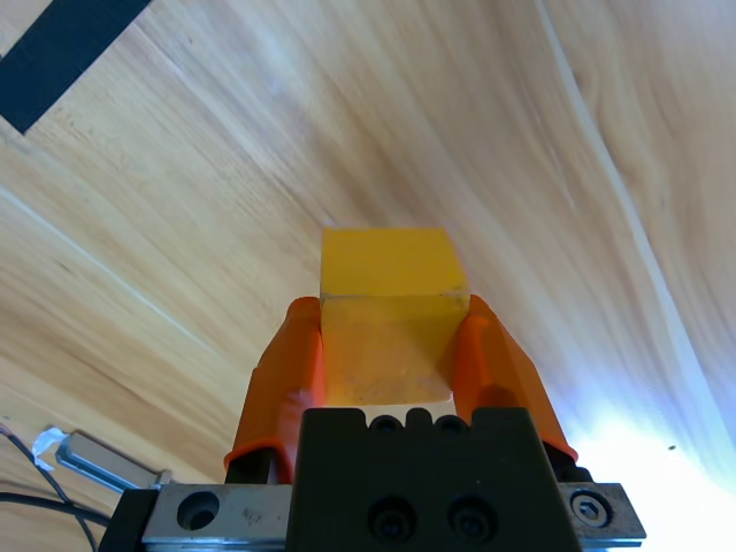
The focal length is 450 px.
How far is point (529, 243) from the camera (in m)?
0.22
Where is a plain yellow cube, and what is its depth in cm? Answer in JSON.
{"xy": [391, 293], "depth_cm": 12.3}
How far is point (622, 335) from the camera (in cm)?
25.8
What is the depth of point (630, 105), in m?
0.18
